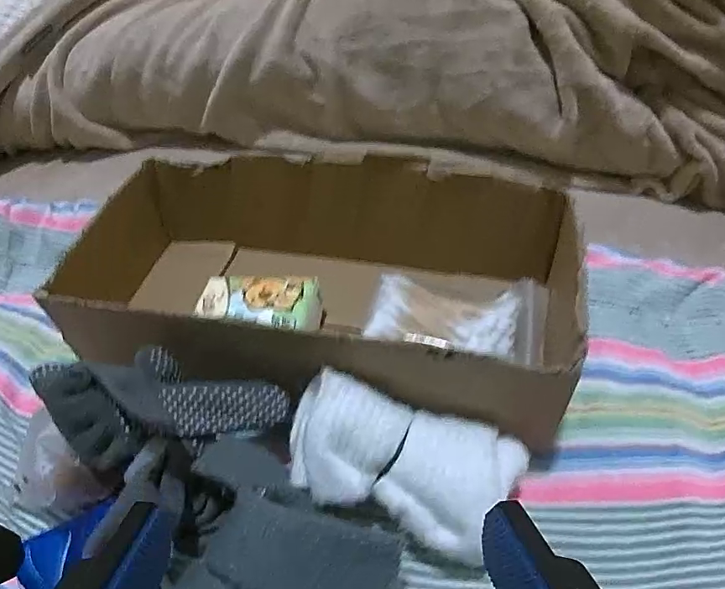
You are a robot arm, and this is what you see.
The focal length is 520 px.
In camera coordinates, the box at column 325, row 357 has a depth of 19 centimeters.
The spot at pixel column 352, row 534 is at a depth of 16 centimeters.
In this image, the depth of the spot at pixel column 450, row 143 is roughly 45 centimeters.
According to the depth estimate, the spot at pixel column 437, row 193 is 27 centimeters from the camera.
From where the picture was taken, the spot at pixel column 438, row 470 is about 18 centimeters away.
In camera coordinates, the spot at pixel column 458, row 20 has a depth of 40 centimeters.
